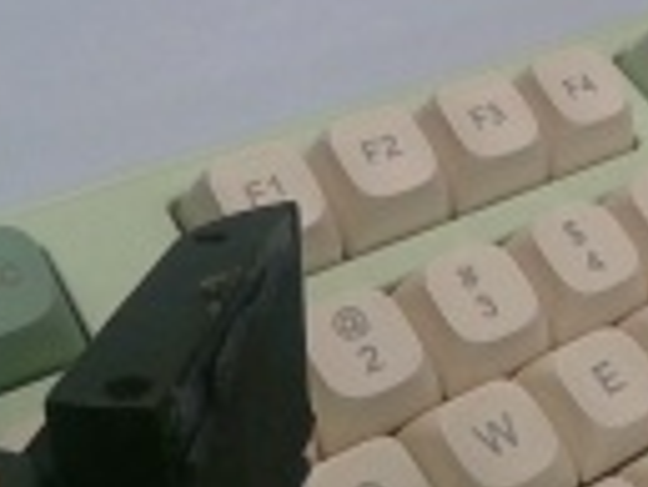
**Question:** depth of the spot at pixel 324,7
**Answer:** 24.8cm

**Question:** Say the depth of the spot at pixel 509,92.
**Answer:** 17.1cm

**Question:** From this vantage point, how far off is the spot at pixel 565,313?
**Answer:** 15.1cm

